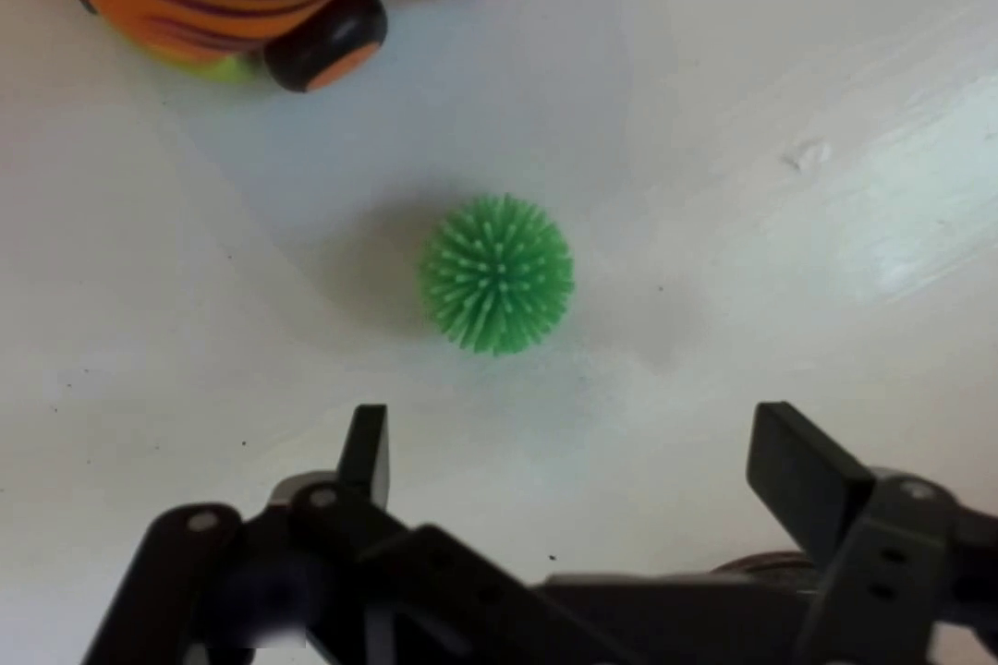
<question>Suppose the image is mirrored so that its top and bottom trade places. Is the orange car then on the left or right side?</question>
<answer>left</answer>
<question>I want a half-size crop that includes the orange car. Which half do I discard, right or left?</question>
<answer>right</answer>
